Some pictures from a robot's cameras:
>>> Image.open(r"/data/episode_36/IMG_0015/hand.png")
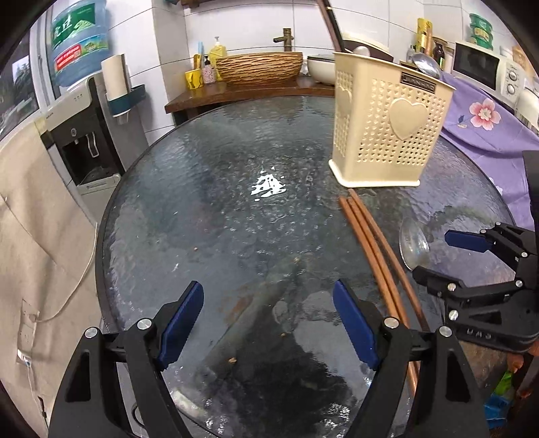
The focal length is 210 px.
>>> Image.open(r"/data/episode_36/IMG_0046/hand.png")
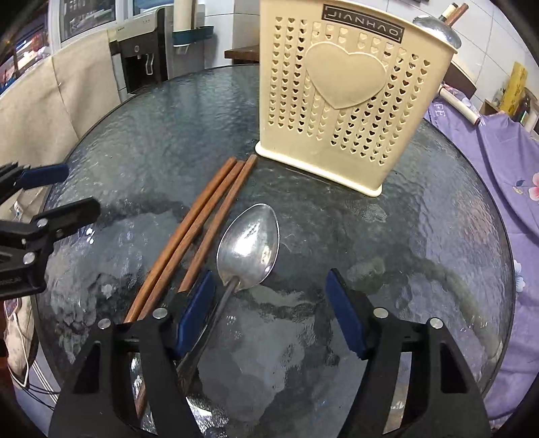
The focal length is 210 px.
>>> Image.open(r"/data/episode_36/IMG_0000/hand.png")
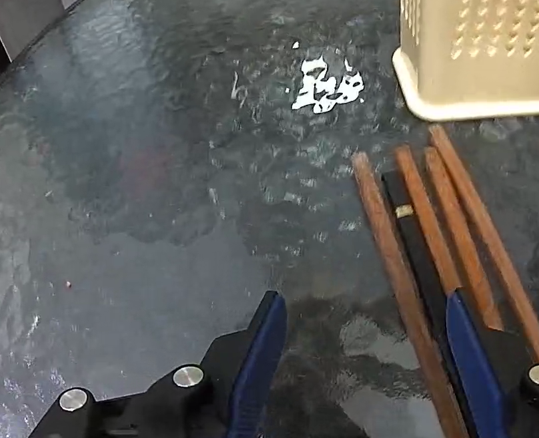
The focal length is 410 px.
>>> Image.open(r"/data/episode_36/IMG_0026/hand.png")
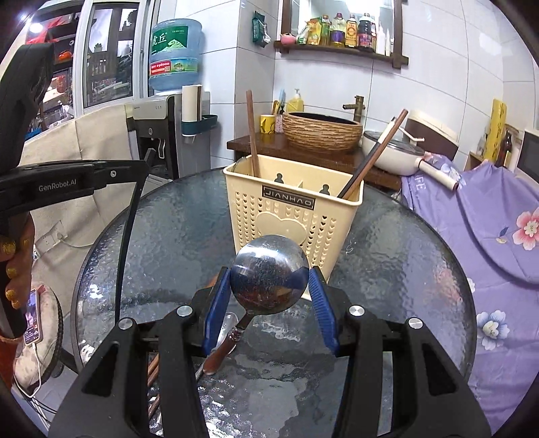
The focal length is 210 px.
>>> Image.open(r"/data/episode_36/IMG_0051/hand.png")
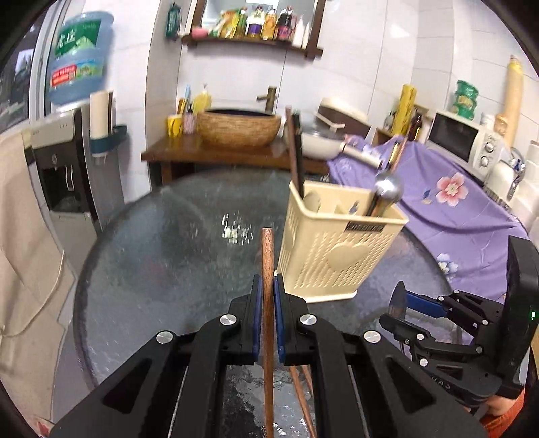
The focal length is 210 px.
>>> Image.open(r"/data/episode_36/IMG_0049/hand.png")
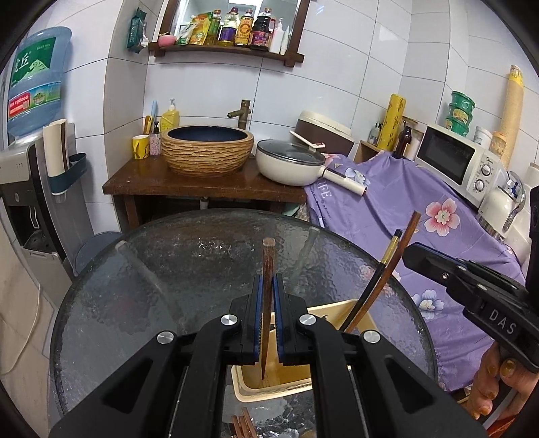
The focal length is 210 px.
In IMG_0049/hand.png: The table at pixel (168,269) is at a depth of 37.6 cm.
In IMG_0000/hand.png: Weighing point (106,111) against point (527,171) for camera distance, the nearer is point (527,171).
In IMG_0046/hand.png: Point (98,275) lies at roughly 11.5 cm from the camera.
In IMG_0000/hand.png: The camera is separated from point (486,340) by 8.0 cm.
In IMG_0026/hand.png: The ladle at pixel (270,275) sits 11.8 cm from the camera.
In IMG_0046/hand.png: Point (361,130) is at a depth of 14.1 cm.
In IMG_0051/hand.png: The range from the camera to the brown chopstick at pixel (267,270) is 11.8 cm.
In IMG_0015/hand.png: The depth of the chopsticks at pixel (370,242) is 17.5 cm.
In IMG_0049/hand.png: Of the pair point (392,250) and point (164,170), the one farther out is point (164,170).
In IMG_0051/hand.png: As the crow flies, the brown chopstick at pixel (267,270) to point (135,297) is 24.1 cm.
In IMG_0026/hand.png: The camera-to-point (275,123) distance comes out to 111.0 cm.
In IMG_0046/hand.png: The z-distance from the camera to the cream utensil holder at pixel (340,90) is 12.1 cm.
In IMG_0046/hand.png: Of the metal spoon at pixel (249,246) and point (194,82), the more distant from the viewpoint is point (194,82).
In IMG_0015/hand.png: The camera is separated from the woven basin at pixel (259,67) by 60.7 cm.
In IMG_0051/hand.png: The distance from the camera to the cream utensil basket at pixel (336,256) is 22.6 cm.
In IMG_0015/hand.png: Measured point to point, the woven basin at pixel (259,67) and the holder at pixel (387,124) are 67.5 cm apart.
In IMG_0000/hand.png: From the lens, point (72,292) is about 16.8 cm away.
